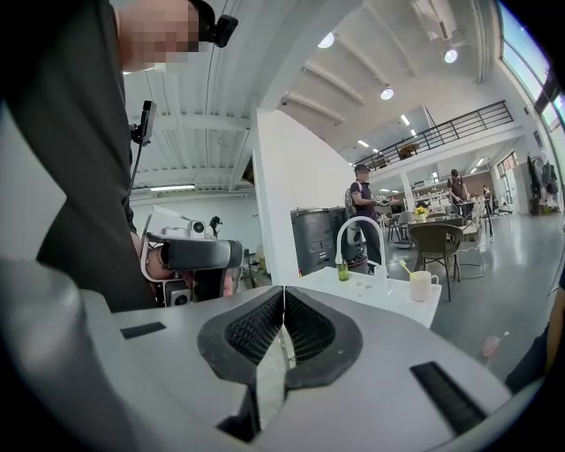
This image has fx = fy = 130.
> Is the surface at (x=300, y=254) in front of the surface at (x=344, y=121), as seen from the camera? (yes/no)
Yes.
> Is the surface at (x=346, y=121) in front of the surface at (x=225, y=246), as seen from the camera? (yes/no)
No.
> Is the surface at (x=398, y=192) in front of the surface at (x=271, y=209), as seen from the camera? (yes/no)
No.
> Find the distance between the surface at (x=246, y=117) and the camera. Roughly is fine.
The surface at (x=246, y=117) sits about 1.7 m away.
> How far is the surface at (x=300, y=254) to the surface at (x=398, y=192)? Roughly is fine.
That's roughly 5.4 m.
